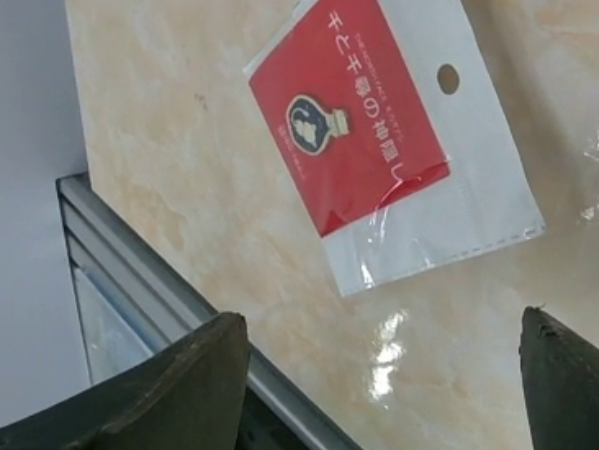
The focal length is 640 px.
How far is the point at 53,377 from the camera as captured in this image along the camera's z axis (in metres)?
0.574

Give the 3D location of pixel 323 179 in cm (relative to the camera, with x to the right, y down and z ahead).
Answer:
(0.9, -1.6, 22.5)

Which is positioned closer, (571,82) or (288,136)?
(571,82)

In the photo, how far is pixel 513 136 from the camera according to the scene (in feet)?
0.536

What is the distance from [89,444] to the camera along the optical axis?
0.077 m

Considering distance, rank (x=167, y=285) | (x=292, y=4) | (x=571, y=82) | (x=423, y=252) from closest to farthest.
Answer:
(x=571, y=82), (x=423, y=252), (x=292, y=4), (x=167, y=285)

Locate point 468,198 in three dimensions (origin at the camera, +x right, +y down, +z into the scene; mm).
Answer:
(46, -7, 171)

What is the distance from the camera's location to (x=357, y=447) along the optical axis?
0.903 feet

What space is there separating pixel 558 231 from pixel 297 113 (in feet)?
0.331

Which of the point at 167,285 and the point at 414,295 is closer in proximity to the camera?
the point at 414,295

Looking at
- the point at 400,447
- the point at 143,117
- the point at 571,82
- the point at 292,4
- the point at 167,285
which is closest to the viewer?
the point at 571,82

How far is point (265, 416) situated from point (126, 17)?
0.208 m

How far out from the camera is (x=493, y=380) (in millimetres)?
196

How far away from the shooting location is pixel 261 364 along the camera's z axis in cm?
32.7

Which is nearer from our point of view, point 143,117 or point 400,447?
point 400,447

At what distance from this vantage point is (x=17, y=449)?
0.074m

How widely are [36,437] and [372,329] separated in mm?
170

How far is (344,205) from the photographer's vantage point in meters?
0.220

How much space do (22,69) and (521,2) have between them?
375 millimetres

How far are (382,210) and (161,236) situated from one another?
20.0cm

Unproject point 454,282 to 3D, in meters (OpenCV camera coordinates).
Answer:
(0.049, 0.018, 0.197)

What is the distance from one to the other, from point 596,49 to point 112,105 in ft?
0.958

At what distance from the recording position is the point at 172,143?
326mm
